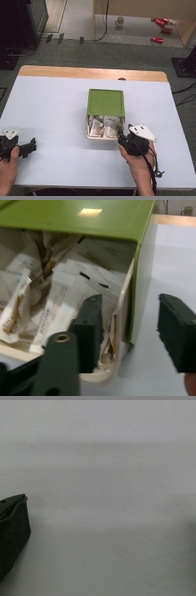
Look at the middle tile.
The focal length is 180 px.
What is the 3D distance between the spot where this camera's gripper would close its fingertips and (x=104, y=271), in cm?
5.5

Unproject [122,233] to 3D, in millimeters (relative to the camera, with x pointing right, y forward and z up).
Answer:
(15, 111, 41)

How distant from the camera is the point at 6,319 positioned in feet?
0.532

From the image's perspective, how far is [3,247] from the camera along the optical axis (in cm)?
17.3

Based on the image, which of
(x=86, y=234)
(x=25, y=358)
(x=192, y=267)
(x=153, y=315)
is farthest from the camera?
(x=192, y=267)

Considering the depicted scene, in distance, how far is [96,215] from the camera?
0.438ft

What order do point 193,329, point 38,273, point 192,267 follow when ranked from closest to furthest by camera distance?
1. point 193,329
2. point 38,273
3. point 192,267

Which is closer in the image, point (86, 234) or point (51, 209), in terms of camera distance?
point (86, 234)

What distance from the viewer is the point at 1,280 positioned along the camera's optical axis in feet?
0.552

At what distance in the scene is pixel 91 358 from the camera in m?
0.078

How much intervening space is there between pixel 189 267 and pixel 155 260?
0.054m

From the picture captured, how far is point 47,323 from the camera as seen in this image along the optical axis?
0.156 m

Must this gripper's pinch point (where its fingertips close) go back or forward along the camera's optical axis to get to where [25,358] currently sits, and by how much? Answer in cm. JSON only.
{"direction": "forward", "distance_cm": 4.1}

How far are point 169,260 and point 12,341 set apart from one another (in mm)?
248

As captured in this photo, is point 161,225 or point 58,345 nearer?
point 58,345

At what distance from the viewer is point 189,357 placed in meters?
0.070

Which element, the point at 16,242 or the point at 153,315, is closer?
the point at 16,242

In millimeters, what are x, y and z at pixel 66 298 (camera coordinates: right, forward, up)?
(-26, 155, 0)

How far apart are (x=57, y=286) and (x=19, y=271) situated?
4.3 centimetres

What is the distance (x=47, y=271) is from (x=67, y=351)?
0.129 m

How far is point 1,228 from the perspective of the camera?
167mm

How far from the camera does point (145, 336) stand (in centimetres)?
19.8

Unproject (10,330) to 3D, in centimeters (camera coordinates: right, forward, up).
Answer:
(-7.6, 16.3, -2.8)

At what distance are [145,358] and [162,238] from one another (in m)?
0.239

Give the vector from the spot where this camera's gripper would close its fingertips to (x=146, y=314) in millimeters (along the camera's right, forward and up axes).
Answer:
(41, 107, -13)

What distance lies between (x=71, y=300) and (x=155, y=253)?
0.676 feet

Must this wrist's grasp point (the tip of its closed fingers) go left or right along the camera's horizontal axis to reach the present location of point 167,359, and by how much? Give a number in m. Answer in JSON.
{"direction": "right", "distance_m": 0.052}
